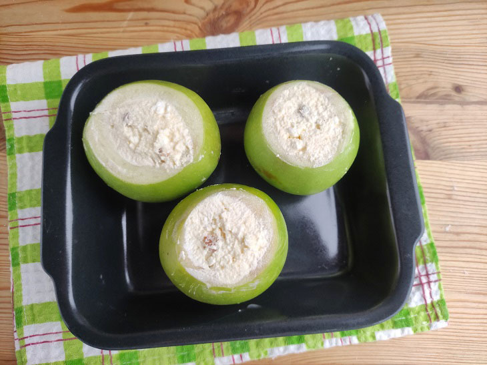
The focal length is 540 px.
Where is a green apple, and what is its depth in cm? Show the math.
Location: (152, 140)
Edges: (83, 133), (219, 147)
Size in pixels = √((219 − 83)² + (147 − 133)²) = 137 px
Physical size ≈ 8.3 cm
Distance = focal length × physical size / size in pixels = 540 × 8.3 / 137 = 32.7 cm
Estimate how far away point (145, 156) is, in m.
0.328
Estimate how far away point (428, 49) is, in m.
0.414
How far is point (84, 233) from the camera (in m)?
0.339
